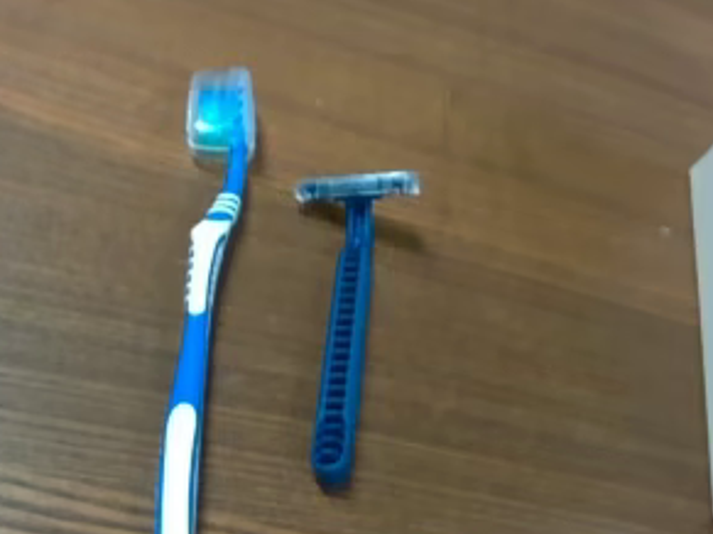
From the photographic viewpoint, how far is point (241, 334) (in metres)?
0.24

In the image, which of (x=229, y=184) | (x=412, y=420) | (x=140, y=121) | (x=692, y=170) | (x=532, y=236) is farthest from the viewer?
(x=692, y=170)

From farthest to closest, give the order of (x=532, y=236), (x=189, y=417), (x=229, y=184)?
(x=532, y=236), (x=229, y=184), (x=189, y=417)

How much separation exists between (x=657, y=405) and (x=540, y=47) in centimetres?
20.2

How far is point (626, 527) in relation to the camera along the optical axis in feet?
0.81

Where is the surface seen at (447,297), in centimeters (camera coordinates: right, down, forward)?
(3.2, 1.1, 28.4)

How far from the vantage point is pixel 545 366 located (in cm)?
27.9

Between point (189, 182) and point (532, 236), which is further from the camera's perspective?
point (532, 236)

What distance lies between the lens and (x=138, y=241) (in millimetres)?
255

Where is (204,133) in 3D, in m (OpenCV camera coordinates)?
(-0.054, -0.047, 0.283)

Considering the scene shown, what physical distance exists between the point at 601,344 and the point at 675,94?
191mm

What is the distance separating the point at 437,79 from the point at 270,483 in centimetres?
21.4

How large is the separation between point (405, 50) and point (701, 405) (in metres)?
0.20

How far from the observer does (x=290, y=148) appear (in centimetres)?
30.5

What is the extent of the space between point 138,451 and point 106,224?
0.265ft

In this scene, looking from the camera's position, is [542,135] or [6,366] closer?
[6,366]

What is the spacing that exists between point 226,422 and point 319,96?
0.514 ft

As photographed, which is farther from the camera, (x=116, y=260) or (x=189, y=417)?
(x=116, y=260)

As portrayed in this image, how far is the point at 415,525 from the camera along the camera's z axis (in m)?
0.23

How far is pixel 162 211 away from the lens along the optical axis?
0.27 metres

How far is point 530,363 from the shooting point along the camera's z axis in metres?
0.28

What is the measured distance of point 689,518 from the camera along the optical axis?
259 millimetres

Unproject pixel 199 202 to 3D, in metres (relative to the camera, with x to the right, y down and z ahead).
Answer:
(-0.054, -0.022, 0.273)
